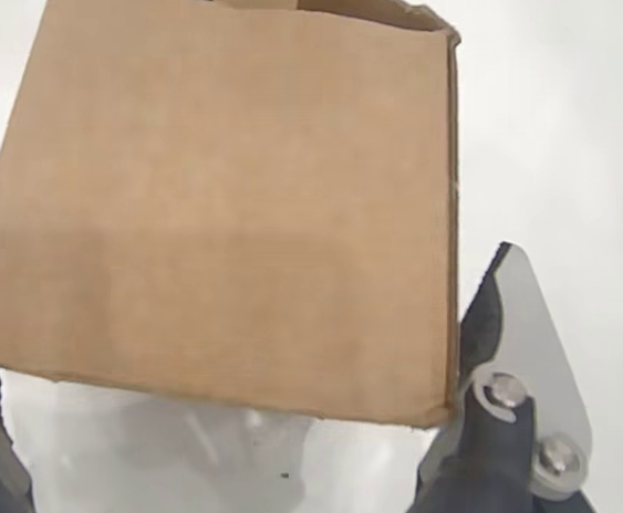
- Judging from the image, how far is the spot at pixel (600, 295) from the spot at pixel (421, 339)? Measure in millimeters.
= 135
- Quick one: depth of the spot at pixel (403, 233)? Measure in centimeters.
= 10
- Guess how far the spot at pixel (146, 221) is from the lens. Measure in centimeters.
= 9
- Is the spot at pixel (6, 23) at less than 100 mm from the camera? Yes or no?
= No
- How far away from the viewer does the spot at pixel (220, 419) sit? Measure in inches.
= 6
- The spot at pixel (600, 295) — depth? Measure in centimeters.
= 20
